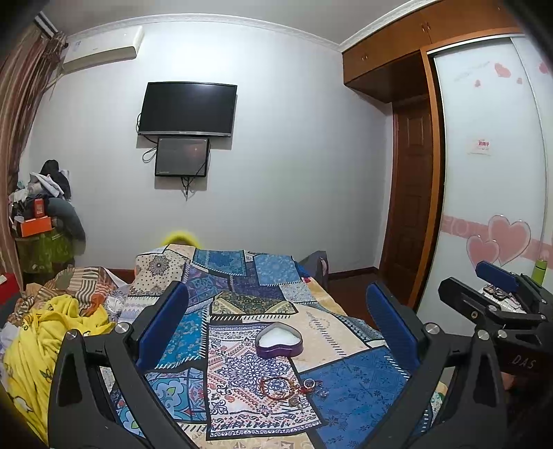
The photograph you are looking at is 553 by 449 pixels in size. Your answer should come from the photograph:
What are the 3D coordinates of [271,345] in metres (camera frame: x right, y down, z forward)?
(-0.013, 0.264, 0.402)

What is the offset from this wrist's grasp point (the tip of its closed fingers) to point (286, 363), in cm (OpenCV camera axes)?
(1.9, 24.6, 22.6)

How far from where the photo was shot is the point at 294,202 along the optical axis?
1.796 meters

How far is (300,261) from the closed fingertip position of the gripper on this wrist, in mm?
1846

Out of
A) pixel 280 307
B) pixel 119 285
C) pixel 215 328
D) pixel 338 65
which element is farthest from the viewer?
pixel 338 65

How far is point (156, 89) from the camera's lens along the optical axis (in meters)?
1.168

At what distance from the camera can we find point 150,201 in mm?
1395

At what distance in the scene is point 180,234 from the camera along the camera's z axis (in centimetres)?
152.3

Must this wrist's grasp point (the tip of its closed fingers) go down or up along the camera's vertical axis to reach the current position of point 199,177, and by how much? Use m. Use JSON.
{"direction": "up", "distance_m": 0.377}

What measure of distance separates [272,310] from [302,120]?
5.266ft

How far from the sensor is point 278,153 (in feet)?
5.471

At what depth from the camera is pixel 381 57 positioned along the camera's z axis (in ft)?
3.965

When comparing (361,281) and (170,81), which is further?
(361,281)

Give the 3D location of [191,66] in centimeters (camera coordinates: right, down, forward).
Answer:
(-69.5, -127.0, 127.2)

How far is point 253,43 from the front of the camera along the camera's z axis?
1384 mm

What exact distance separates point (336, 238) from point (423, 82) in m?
1.762

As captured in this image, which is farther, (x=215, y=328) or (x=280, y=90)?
(x=280, y=90)

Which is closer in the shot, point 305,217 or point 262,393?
point 262,393

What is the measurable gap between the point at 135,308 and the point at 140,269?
0.195 m

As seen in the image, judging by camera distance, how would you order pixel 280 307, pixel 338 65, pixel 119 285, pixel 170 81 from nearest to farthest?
1. pixel 280 307
2. pixel 119 285
3. pixel 170 81
4. pixel 338 65

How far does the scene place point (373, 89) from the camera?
1699 mm

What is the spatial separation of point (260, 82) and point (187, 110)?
25.66 inches

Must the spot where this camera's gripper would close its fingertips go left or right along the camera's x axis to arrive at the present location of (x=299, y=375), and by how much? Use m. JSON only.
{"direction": "right", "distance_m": 0.043}

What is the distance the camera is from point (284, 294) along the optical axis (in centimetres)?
84.3

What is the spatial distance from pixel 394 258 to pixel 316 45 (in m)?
2.381

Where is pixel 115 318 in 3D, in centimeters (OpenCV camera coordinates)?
(-53.3, 31.8, 49.9)

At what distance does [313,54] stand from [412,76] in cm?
96.5
